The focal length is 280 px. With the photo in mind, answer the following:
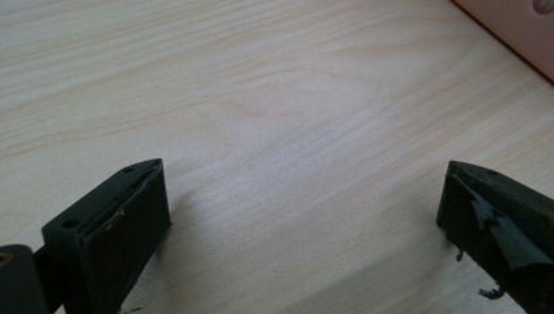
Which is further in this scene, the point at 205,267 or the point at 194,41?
the point at 194,41

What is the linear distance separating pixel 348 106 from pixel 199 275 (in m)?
0.11

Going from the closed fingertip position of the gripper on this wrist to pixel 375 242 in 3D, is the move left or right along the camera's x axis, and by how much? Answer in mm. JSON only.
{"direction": "right", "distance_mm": 34}

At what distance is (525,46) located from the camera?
0.17 m

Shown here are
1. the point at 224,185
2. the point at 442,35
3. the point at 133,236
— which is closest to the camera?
the point at 133,236

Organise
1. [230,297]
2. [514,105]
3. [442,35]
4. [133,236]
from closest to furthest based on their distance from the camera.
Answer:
[133,236]
[230,297]
[514,105]
[442,35]

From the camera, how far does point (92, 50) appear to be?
174 mm

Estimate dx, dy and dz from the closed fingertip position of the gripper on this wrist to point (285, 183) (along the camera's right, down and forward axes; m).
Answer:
(-0.006, 0.005, 0.024)

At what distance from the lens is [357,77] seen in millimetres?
167

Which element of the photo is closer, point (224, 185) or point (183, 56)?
point (224, 185)

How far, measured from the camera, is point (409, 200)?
135 mm

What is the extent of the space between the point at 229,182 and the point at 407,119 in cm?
10.1

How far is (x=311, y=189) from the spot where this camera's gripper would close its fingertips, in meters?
0.03

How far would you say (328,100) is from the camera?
16.0 cm

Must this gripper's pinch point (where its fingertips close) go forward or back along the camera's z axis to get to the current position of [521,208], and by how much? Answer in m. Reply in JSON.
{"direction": "back", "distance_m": 0.046}

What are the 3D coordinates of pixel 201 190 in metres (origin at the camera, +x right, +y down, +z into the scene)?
(-0.036, 0.016, 0.135)

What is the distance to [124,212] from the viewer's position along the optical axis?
73 millimetres

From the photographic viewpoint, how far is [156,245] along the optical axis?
3.60 inches

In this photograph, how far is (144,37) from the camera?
179 millimetres

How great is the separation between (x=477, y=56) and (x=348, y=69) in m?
0.08

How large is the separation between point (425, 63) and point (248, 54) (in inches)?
4.27

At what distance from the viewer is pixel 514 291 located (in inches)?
2.76

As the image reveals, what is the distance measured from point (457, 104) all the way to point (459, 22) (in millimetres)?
71

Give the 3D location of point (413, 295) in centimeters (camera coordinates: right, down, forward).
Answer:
(5.7, 5.7, 11.7)

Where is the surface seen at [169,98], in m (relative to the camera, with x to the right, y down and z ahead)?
(-0.060, -0.033, 0.158)

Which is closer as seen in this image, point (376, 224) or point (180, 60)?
point (376, 224)

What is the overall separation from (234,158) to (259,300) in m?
0.07
